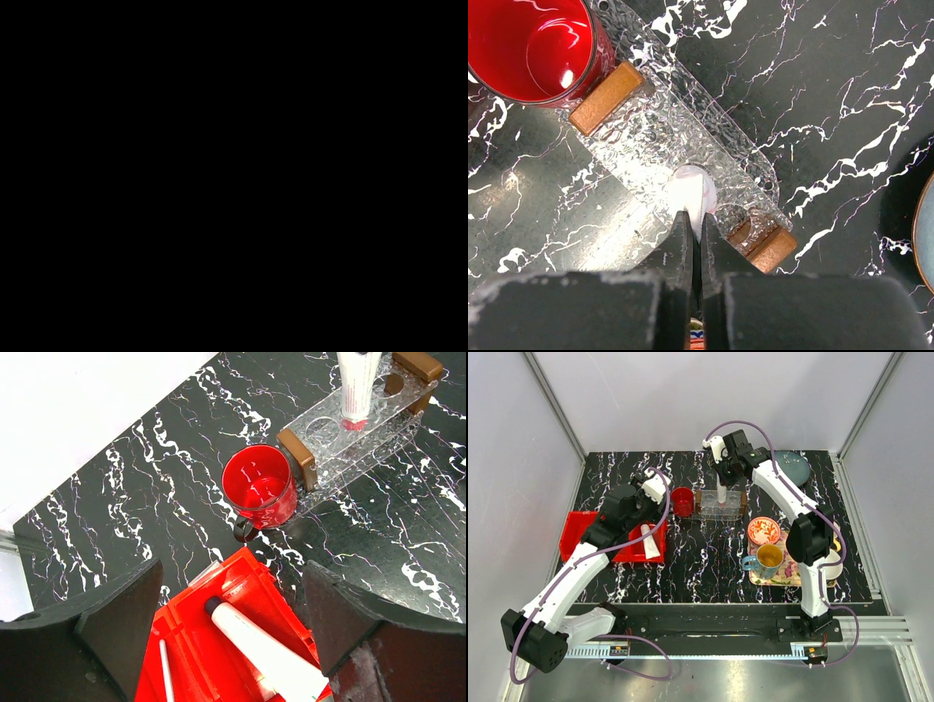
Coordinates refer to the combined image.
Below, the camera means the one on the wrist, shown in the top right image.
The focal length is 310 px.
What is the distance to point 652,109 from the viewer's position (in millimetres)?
227

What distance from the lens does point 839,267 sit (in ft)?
1.099

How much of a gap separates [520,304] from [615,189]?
0.925 feet

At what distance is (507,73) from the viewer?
23.4cm

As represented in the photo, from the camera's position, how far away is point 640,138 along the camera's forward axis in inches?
9.04

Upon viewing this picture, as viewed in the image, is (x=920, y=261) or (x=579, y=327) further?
(x=920, y=261)

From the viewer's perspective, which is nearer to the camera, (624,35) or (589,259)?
(624,35)

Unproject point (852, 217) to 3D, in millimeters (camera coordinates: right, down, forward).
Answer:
(165, 46, 327)

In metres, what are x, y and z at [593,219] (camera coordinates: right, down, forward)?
(-0.108, 0.045, 0.308)

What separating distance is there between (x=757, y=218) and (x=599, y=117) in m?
0.142

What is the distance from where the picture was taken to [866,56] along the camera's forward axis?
11.94 inches

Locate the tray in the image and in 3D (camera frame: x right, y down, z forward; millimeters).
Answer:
(644, 123), at (-42, -38, 228)

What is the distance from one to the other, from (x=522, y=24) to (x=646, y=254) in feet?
0.763

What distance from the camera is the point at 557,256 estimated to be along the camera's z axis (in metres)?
0.311

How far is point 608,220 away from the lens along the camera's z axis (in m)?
0.310

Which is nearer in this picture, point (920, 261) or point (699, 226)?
point (699, 226)

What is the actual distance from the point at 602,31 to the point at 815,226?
10.75 inches

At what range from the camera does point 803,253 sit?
330mm
